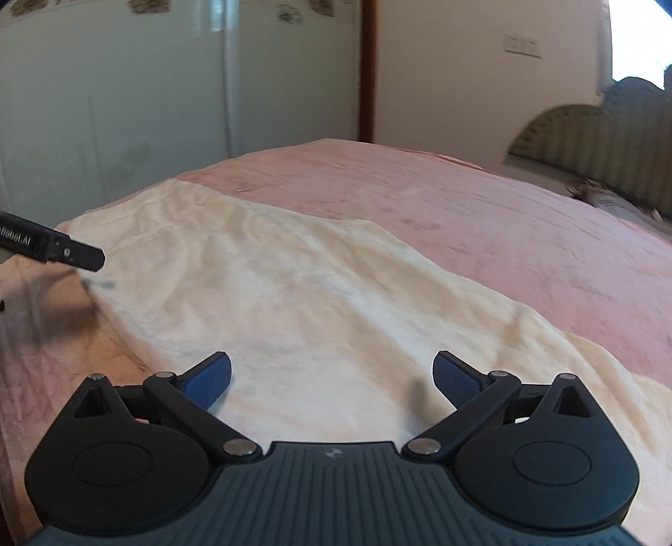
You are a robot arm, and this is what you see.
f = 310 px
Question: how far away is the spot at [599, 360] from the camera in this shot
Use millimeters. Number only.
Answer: 181

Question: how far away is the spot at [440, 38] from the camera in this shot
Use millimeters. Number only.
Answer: 1102

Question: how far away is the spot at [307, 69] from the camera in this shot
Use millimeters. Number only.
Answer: 1116

